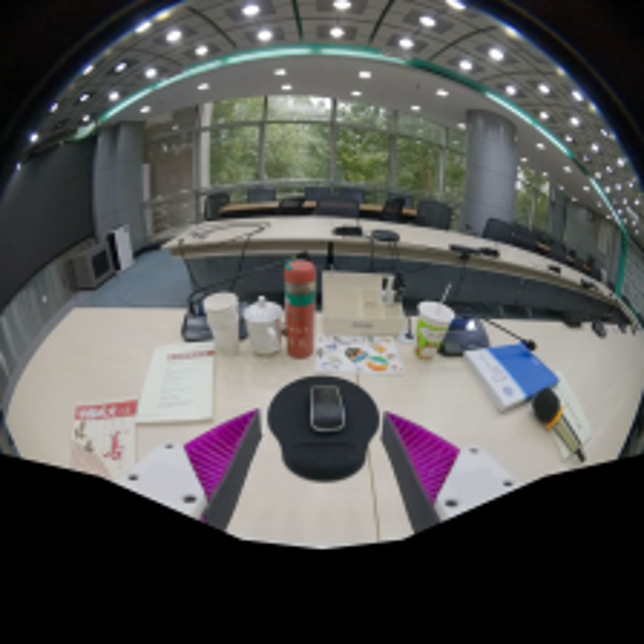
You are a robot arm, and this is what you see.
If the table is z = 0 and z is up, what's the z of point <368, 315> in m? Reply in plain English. It's 0.049 metres up.
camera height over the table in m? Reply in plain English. It's 0.396 metres up.
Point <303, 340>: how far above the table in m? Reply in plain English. Its height is 0.054 metres.
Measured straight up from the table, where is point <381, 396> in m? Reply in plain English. Its height is 0.000 metres.
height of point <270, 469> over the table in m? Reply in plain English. Its height is 0.000 metres.
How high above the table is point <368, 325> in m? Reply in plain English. It's 0.033 metres up.
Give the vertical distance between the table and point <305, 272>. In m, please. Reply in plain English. Its height is 0.212 metres.
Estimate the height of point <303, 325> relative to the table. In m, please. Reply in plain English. Its height is 0.094 metres.
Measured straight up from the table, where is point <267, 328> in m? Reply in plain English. It's 0.090 metres up.
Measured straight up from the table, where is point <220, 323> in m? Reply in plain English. Its height is 0.103 metres.
